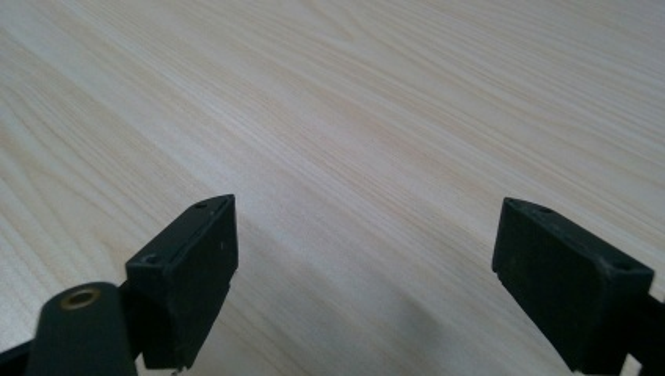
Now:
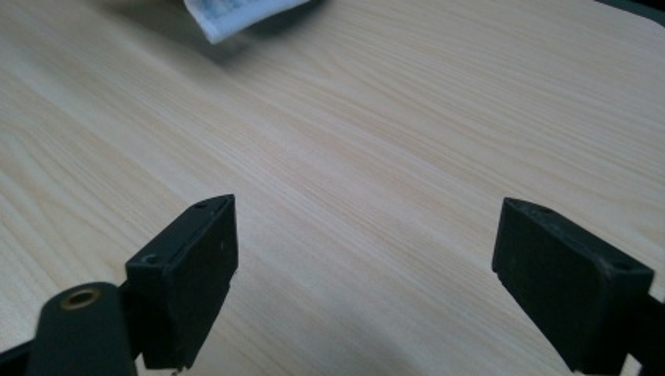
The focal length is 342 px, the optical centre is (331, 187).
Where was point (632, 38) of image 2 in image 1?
out of view
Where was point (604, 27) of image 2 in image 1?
out of view
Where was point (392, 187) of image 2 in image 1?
[422, 165]
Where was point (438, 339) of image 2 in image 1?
[474, 338]
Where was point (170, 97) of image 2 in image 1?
[174, 56]
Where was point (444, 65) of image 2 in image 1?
[477, 31]
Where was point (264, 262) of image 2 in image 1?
[279, 245]
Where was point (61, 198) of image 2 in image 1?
[51, 165]
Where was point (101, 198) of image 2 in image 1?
[96, 167]
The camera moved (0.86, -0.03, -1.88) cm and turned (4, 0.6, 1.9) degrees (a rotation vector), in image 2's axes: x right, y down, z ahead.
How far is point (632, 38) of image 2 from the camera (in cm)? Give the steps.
In image 1: out of view, so can't triangulate
Estimated depth ~ 34.7 cm
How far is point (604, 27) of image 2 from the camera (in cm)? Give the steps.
In image 1: out of view, so can't triangulate
Estimated depth ~ 35.8 cm
